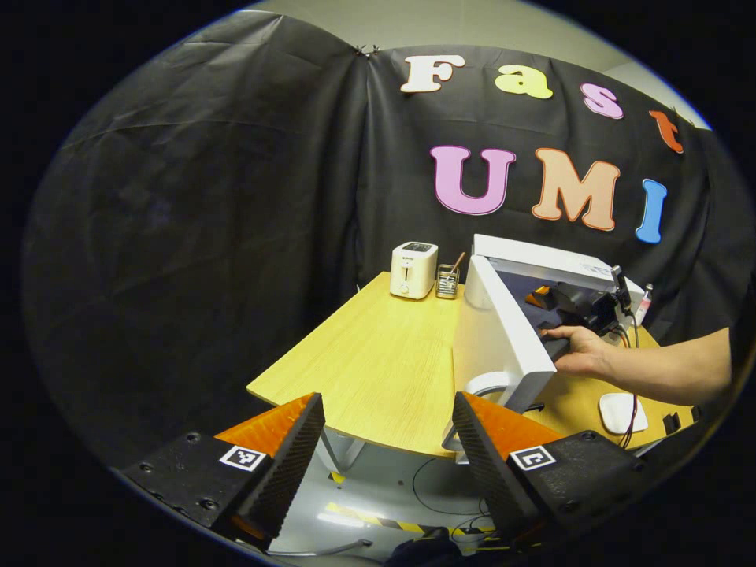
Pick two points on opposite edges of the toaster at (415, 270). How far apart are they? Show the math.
True size ≈ 13.6 cm
Edges: (390, 268), (434, 272)
Size in pixels = √((434 − 390)² + (272 − 268)²) = 44 px
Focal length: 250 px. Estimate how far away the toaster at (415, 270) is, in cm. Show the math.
Depth = focal length × true size ÷ size in pixels = 250 × 13.6 ÷ 44 = 77.3 cm
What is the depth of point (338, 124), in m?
0.70
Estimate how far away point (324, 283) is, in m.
0.94
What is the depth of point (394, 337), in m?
0.58
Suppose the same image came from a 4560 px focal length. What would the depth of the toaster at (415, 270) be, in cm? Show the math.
Depth = focal length × true size ÷ size in pixels = 4560 × 13.6 ÷ 44 = 1409.5 cm
